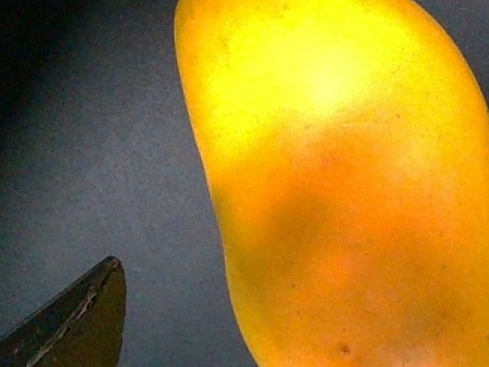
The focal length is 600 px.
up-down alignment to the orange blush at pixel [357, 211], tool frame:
0.01 meters up
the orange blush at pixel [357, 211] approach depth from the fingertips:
0.01 meters
